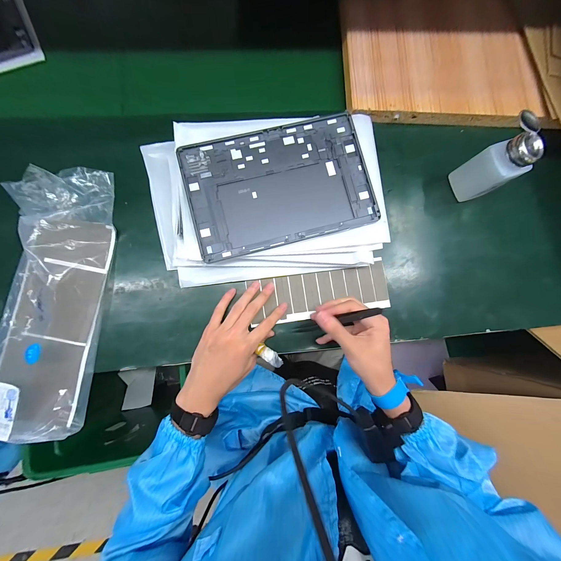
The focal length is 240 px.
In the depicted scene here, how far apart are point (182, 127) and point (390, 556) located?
50.0cm

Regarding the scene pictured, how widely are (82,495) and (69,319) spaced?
4.275 ft

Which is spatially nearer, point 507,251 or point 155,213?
point 155,213

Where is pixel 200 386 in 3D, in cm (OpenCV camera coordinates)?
(-10.5, 13.9, 31.8)

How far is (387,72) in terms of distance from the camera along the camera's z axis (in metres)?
0.402

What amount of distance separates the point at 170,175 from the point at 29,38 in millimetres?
344

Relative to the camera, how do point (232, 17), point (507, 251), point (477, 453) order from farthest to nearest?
point (232, 17) > point (507, 251) > point (477, 453)

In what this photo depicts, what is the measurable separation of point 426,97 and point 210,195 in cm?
39.0

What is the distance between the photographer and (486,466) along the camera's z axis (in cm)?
30.1

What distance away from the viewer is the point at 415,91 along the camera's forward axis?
0.400m

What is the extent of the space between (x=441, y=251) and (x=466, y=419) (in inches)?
10.99

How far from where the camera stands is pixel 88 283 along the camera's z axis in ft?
1.106

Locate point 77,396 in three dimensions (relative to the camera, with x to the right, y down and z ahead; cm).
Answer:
(-28.1, 16.1, 33.7)

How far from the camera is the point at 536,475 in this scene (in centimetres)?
34.1

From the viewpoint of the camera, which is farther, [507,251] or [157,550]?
[507,251]

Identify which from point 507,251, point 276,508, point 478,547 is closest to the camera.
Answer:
point 478,547

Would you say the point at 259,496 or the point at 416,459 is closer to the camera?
the point at 259,496

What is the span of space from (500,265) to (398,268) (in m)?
0.176

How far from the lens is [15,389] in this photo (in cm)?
31.0

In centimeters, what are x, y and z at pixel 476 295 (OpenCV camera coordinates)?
(32.2, 2.5, 40.0)

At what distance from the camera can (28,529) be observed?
0.955m

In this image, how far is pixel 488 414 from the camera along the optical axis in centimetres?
38.2

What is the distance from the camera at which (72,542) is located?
1.001 metres
